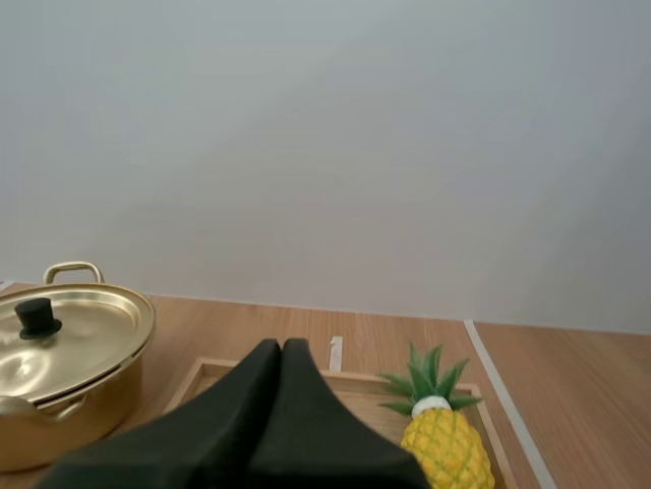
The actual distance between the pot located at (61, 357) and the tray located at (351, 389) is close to 0.233 meters.
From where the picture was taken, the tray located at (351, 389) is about 0.358 meters away.
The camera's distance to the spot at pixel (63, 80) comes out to 0.420 meters.
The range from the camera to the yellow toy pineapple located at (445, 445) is 0.239 meters.
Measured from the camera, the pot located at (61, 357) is 0.284 meters away.
